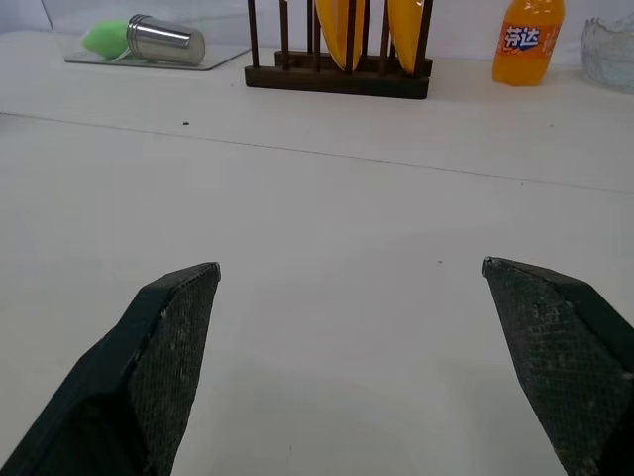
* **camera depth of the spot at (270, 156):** 298 mm
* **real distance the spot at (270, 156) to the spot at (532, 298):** 241 mm
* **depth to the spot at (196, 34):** 516 mm
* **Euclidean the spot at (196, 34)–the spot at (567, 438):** 577 mm
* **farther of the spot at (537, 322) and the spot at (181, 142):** The spot at (181, 142)
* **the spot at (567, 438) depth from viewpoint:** 70 mm
